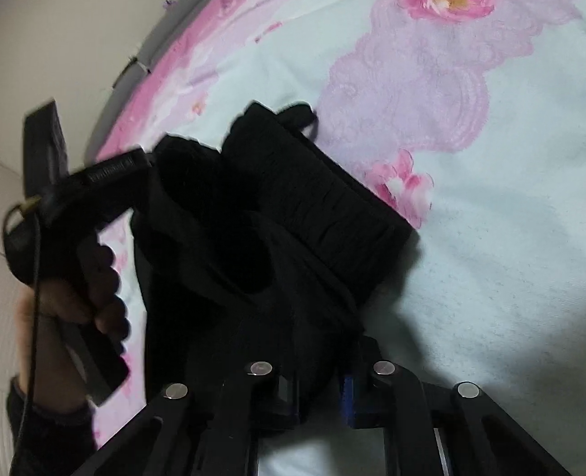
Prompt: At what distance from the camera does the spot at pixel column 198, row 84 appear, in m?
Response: 0.44 meters

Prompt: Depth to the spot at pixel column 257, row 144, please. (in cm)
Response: 18 centimeters

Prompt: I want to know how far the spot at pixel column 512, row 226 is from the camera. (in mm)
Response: 85 millimeters

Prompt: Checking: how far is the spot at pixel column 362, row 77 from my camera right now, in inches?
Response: 7 inches

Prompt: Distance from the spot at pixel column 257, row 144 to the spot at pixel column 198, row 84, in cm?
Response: 38 centimeters

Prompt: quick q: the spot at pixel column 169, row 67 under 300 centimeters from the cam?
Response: yes

